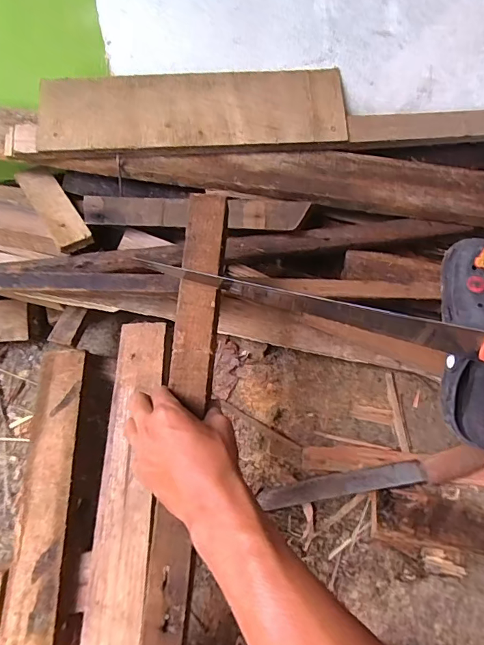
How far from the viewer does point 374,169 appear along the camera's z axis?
23.48 inches

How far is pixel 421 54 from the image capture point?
594 millimetres

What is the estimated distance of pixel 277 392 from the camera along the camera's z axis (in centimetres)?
66.8

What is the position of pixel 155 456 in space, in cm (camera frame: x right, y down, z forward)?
(-7.0, 10.9, 38.1)

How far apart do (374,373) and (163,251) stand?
14.26 inches

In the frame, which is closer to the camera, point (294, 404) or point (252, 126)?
point (252, 126)

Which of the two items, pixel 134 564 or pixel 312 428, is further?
pixel 312 428

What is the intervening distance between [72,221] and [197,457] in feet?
1.26

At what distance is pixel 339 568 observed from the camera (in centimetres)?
59.5

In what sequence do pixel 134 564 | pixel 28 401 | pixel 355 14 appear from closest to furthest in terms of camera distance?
pixel 134 564
pixel 355 14
pixel 28 401

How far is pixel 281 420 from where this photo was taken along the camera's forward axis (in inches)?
26.23

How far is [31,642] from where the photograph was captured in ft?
1.73

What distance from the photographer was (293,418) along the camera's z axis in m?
0.66

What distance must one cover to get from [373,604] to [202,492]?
35.8 centimetres

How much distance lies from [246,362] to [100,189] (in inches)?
13.43

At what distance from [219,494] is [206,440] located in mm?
44

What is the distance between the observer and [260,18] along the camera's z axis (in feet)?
1.92

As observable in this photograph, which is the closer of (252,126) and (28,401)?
(252,126)

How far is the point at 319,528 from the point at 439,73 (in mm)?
681

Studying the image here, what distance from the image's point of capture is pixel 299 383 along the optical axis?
2.196 ft

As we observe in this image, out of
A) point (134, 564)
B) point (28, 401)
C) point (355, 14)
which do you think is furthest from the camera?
point (28, 401)

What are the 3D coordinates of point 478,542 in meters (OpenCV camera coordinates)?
(0.297, 0.271, 0.558)

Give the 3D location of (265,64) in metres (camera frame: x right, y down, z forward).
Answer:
(0.036, -0.391, 0.618)
